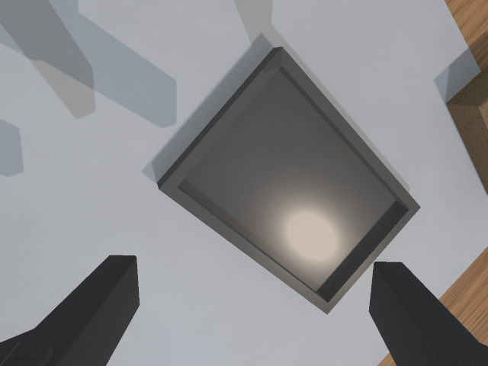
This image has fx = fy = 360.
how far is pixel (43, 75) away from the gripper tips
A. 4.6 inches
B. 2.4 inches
A. 4.6 inches
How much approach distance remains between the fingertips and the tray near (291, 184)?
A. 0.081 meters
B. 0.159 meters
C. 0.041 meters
A. 0.081 meters
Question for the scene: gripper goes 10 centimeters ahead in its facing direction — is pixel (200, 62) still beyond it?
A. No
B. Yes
A. No
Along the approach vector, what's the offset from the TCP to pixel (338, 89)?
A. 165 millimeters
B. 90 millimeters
B. 90 millimeters
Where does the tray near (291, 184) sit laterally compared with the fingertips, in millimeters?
19 millimeters to the right
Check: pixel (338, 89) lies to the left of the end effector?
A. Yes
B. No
B. No
